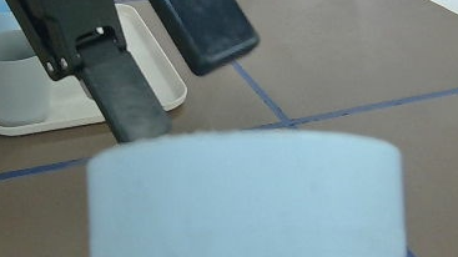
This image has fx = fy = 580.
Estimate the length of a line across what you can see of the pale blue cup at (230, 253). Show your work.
True span ≈ 6.4 cm
Endpoints: (90, 253), (406, 253)
Span in pixels = 406 - 90 = 316 px
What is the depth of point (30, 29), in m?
0.296
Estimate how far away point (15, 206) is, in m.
0.495
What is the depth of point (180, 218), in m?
0.101
